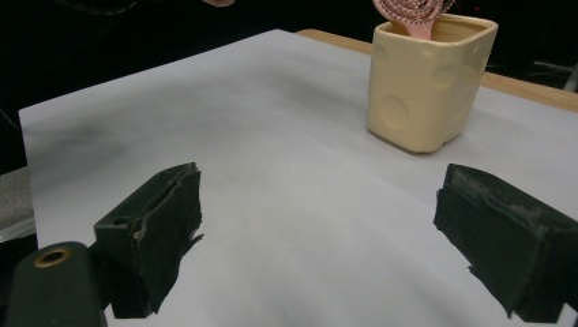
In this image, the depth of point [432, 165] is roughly 27.7 cm.
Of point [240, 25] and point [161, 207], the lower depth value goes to point [161, 207].
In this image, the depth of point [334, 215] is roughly 24.2 cm.
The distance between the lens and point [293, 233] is 23.2 cm.
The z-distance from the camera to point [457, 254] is 20.6 cm.
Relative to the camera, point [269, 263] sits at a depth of 21.3 cm.
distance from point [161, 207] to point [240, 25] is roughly 78.7 cm
